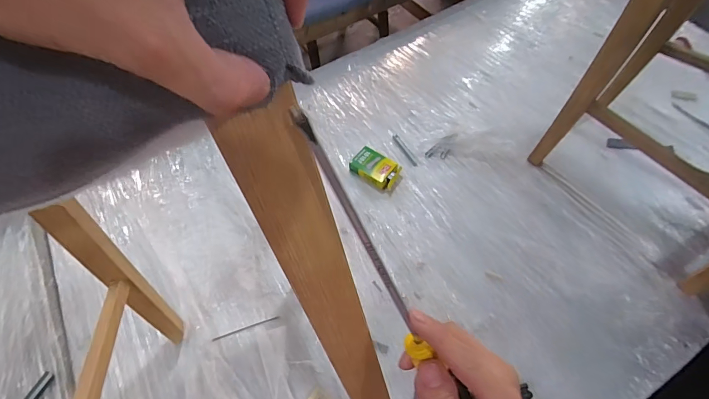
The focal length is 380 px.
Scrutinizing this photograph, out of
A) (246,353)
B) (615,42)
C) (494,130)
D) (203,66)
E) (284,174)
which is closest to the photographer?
(203,66)

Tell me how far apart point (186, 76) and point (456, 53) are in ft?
4.290

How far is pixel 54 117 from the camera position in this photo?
141 mm

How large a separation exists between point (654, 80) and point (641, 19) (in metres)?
0.639

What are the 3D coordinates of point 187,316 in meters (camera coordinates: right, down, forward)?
(-0.362, 0.255, 0.828)

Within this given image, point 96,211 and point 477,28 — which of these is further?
point 477,28

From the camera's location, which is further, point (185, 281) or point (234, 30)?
point (185, 281)

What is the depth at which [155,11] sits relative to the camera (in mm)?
114

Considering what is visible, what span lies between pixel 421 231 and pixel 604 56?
20.15 inches

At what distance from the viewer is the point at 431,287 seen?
856 millimetres

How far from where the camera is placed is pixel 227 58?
5.40 inches

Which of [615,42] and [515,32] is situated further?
[515,32]

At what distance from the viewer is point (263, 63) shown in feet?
0.533

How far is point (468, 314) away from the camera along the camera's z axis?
81.7cm

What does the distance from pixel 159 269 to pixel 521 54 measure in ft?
4.077

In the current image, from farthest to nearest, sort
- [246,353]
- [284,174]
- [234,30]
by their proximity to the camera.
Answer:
[246,353] > [284,174] > [234,30]

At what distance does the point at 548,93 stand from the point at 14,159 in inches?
48.92

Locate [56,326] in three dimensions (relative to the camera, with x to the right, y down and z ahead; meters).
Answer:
(-0.667, 0.285, 0.853)

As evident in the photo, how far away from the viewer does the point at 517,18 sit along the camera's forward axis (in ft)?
4.569

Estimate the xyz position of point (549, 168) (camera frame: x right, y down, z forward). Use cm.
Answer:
(51.8, -8.3, 101.0)

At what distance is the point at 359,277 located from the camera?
895 mm

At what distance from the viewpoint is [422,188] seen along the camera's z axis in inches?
39.50

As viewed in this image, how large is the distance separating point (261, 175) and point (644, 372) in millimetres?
896
